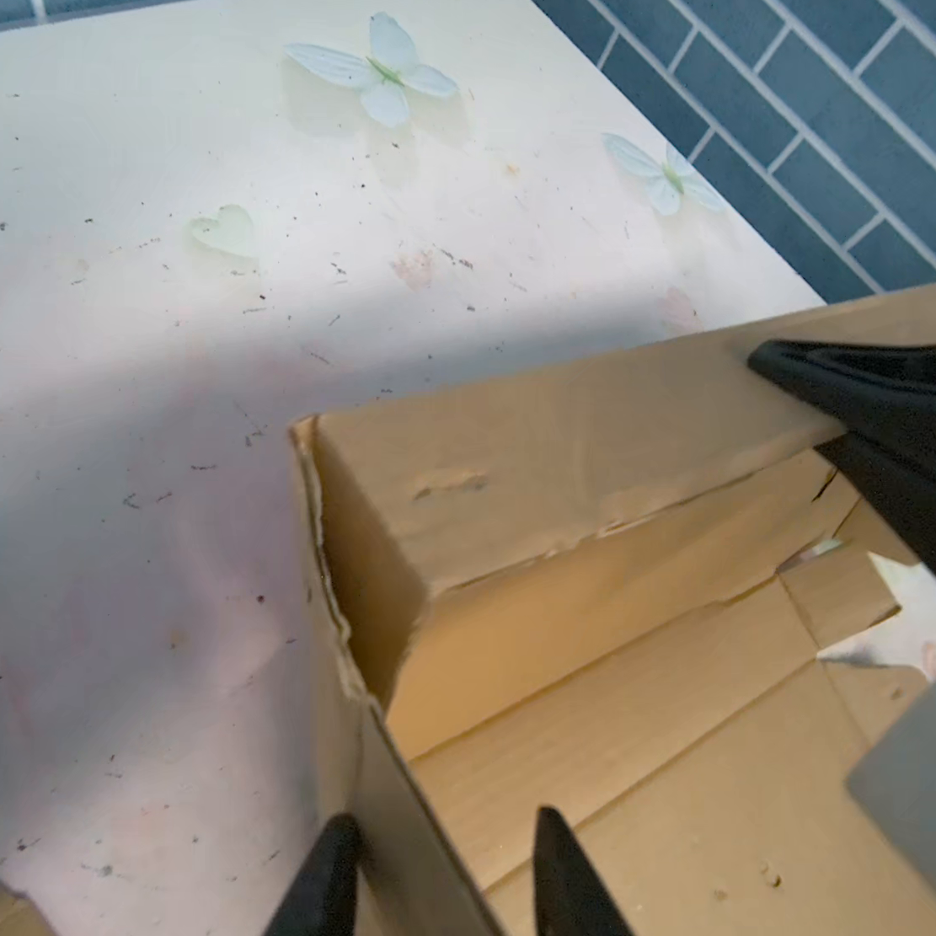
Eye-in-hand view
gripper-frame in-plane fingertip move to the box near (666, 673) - right: 11.3 cm / down: 10.3 cm
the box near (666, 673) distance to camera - 27.6 cm
